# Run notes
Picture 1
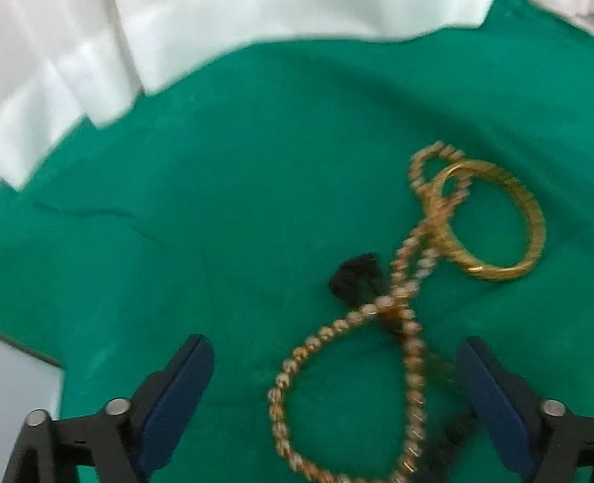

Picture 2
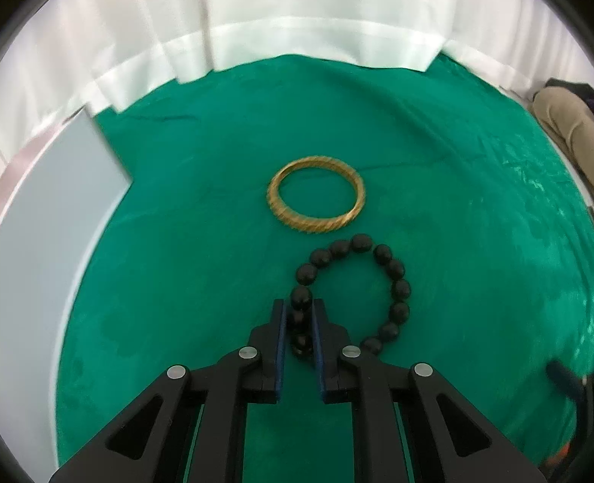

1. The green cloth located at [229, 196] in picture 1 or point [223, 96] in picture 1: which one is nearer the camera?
The green cloth located at [229, 196] in picture 1
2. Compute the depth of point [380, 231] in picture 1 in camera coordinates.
6 inches
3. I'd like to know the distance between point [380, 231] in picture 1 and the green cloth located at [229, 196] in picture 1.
4 inches
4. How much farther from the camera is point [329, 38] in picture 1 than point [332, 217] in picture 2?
5 inches
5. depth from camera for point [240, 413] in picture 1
5 inches
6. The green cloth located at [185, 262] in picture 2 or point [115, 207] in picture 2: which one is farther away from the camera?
Point [115, 207] in picture 2
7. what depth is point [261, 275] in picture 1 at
6 inches
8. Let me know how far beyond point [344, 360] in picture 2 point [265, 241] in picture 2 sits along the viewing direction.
3 inches
